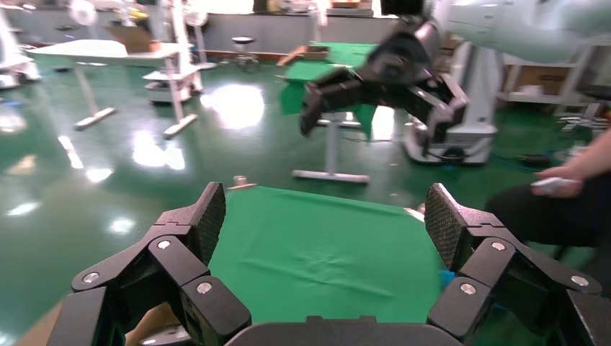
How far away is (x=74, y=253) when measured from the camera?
1866 millimetres

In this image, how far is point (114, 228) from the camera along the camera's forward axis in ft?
6.746

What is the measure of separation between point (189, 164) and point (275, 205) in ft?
6.760

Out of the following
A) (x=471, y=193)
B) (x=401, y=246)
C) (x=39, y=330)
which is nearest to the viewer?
(x=39, y=330)

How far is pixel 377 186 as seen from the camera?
8.097 feet

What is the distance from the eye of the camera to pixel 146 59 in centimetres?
262.0

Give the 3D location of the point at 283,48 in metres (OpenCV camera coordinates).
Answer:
(-0.404, -2.270, 5.544)

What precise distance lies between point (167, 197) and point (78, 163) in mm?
1071

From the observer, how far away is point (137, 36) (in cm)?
270.0

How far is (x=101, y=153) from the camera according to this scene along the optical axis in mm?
2868

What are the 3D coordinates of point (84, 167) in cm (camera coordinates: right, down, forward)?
(-190.6, -7.8, 267.3)

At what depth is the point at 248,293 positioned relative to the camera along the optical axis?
0.661m

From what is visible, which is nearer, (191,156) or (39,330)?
(39,330)

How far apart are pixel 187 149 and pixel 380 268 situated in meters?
2.642

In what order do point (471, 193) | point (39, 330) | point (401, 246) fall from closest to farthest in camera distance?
point (39, 330) < point (401, 246) < point (471, 193)

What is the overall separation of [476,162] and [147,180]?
2784mm

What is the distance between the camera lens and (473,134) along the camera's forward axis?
2525 millimetres

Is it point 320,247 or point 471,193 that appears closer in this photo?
point 320,247

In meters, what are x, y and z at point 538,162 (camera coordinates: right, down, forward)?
(2.033, -0.124, 2.719)

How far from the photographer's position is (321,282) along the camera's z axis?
68.7cm

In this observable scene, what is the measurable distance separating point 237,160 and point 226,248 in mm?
2118

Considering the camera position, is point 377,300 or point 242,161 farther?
point 242,161

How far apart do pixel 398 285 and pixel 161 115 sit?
3.650m
